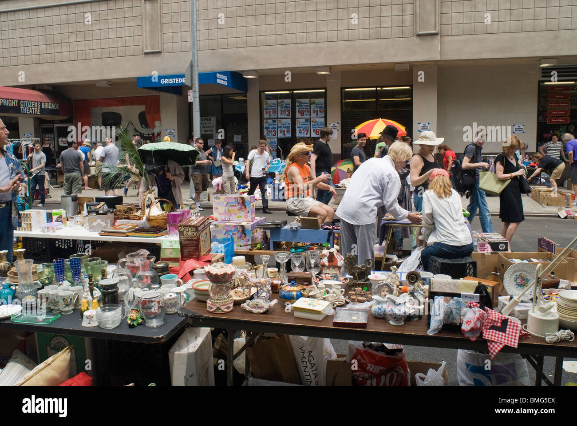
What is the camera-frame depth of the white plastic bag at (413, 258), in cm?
519.5
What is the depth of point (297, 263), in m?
3.943
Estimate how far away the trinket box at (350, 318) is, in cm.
288.5
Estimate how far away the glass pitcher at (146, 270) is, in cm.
387.1
